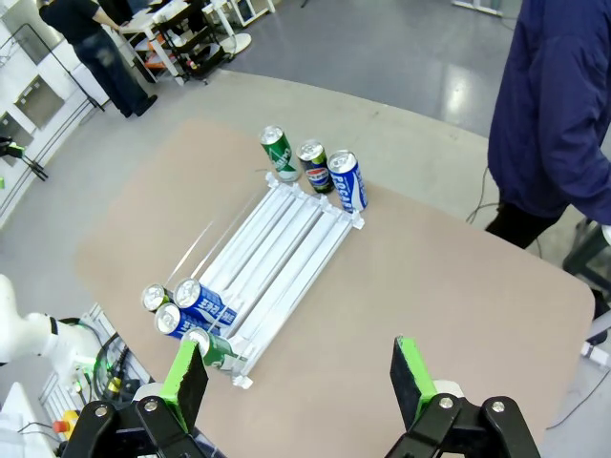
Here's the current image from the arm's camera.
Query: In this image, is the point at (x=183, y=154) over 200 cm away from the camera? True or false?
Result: false
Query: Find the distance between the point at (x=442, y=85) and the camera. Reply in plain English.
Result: The scene depth at the point at (x=442, y=85) is 198 cm.
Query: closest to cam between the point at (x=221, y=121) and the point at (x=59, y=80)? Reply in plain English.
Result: Of the point at (x=221, y=121) and the point at (x=59, y=80), nearest the camera position is the point at (x=221, y=121).
